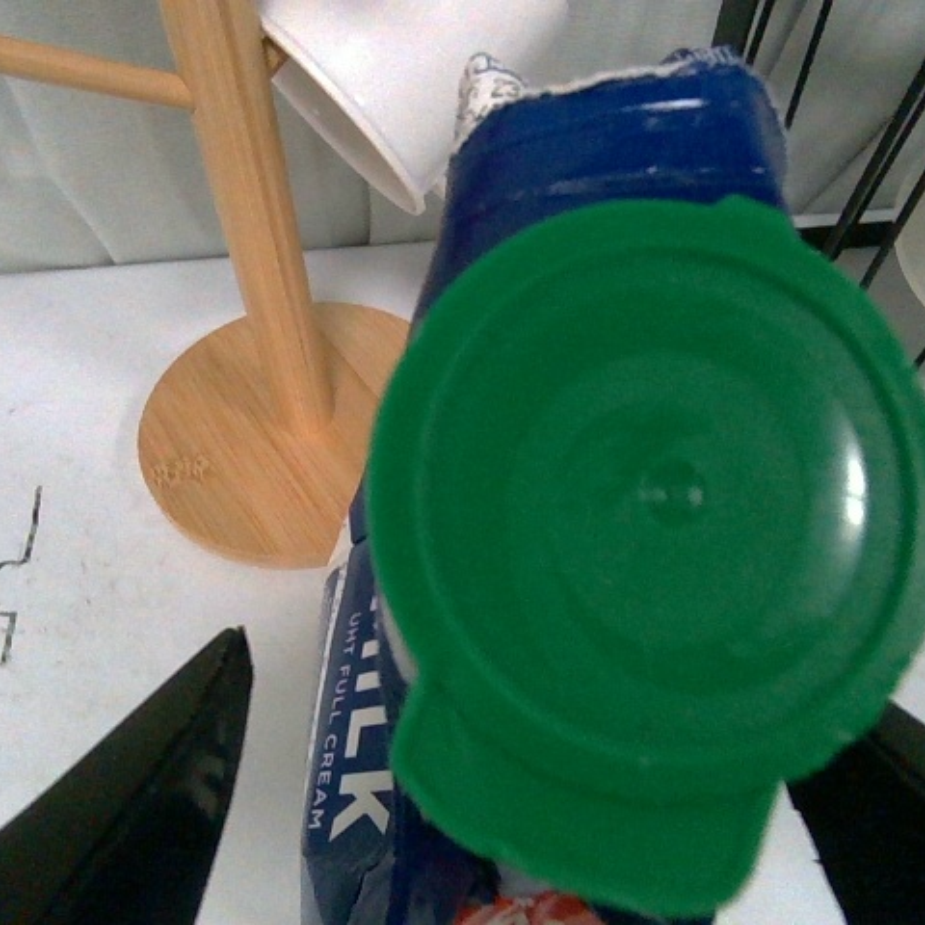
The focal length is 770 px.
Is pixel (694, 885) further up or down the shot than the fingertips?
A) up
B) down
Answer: B
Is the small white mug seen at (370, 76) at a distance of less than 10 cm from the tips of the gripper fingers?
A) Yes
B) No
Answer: B
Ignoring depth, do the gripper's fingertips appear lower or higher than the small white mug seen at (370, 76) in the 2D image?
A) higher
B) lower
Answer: B
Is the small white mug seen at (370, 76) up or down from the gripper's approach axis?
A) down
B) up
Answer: B
